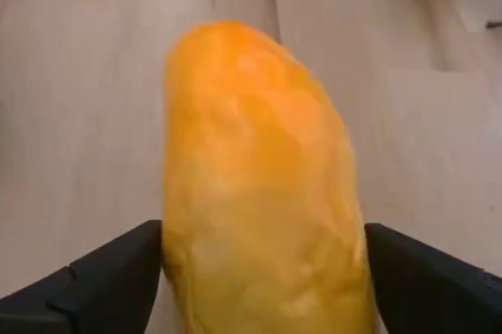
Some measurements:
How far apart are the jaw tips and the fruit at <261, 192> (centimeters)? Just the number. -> 2
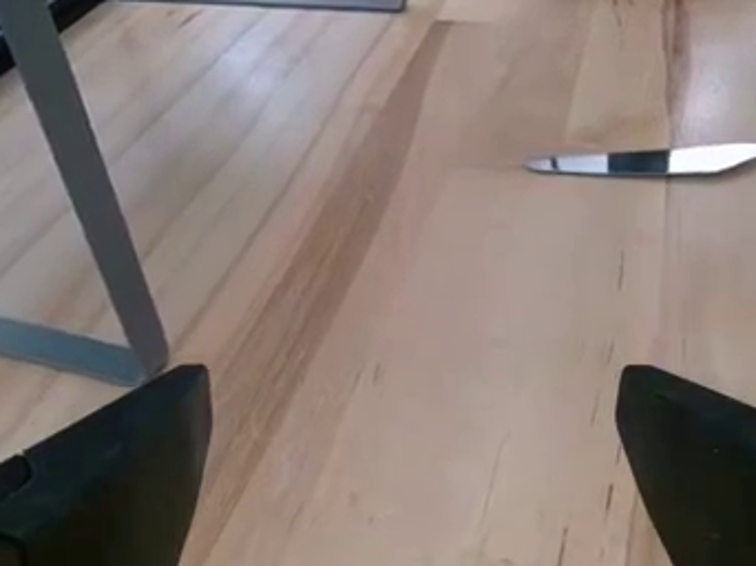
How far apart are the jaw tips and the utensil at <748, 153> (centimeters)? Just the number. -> 27
